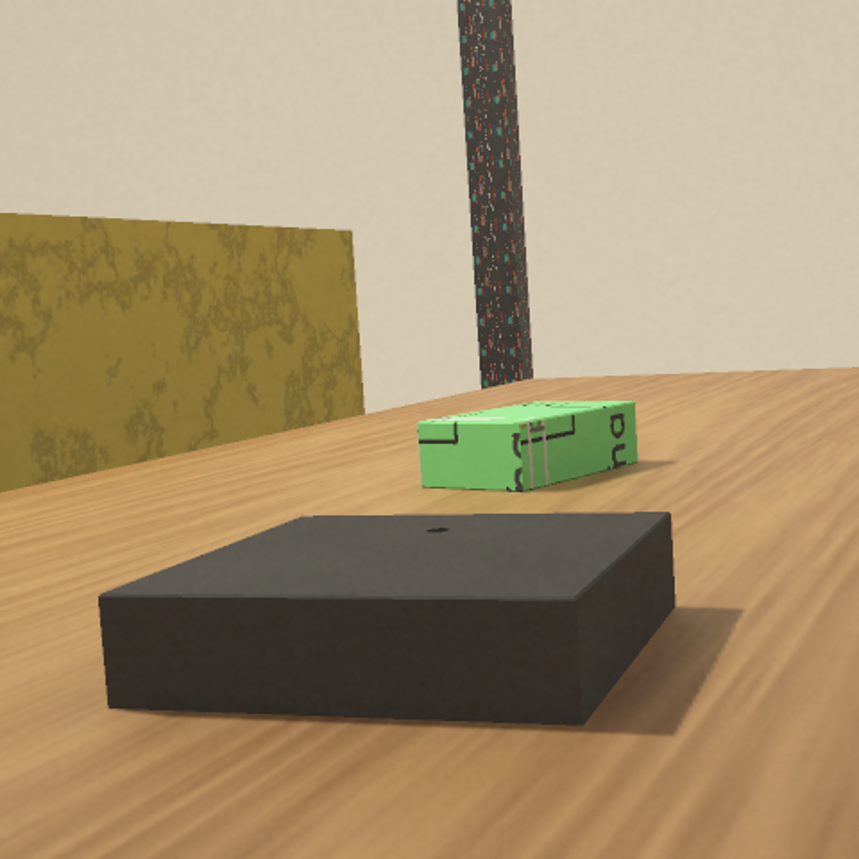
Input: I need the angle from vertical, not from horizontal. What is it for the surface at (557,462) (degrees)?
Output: 0
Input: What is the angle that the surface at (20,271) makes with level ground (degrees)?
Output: 90
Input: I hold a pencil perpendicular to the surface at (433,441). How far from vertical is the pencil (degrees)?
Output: 90
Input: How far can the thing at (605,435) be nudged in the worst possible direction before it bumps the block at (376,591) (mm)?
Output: 186
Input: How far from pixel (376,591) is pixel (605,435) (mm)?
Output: 332
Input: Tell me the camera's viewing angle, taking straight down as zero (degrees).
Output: 85
